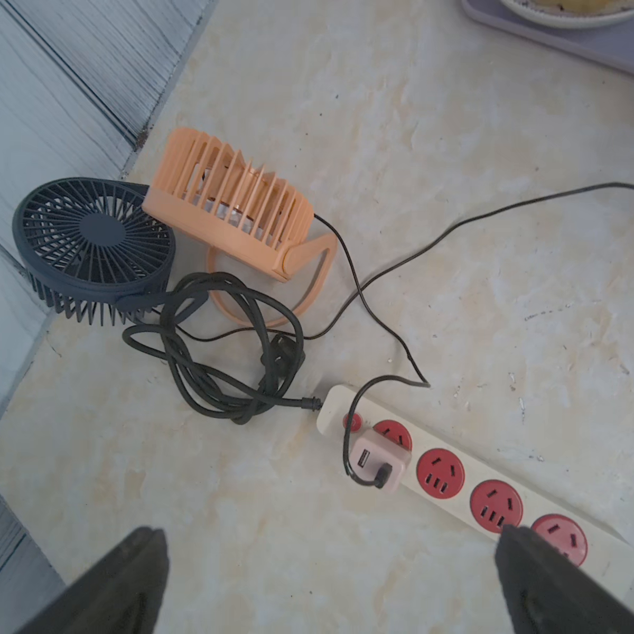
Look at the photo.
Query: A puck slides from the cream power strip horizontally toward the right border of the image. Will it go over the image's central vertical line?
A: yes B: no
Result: B: no
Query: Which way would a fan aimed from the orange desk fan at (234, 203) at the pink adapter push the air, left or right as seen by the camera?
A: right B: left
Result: A: right
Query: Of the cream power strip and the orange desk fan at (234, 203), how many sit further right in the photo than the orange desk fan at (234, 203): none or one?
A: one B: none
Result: A: one
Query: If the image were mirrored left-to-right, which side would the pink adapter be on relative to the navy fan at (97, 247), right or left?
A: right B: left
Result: B: left
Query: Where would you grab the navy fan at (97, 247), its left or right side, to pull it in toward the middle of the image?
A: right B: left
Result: A: right
